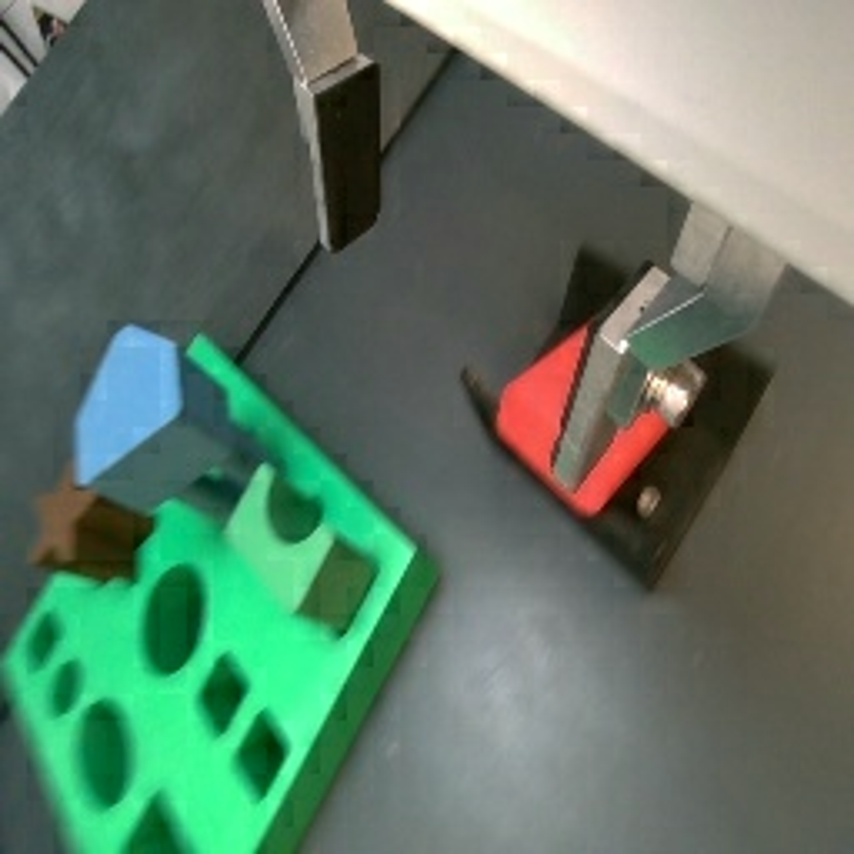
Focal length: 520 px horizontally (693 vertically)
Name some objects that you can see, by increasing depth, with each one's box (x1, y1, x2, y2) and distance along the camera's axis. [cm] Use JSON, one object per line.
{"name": "blue block", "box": [73, 327, 247, 514], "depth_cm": 24.7}
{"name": "red block", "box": [497, 327, 667, 517], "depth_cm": 25.4}
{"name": "green shape sorter board", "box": [3, 337, 437, 854], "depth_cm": 31.5}
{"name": "brown star block", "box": [30, 467, 153, 580], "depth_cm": 32.2}

